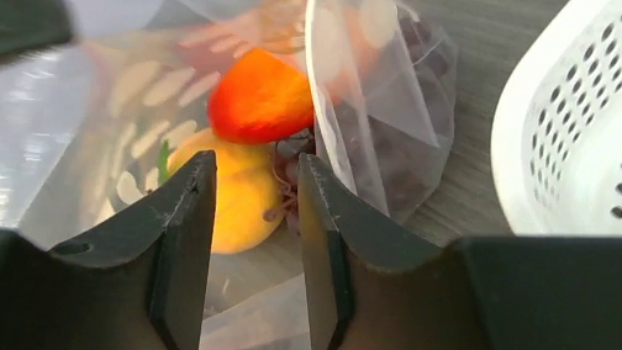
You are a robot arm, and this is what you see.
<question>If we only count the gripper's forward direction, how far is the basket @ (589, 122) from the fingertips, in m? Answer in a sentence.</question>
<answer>For the fingertips to be even with the basket @ (589, 122), the arm must advance 0.068 m.</answer>
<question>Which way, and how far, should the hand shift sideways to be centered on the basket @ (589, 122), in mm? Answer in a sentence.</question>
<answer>Taken left-right from the claw, the basket @ (589, 122) is located 167 mm right.</answer>
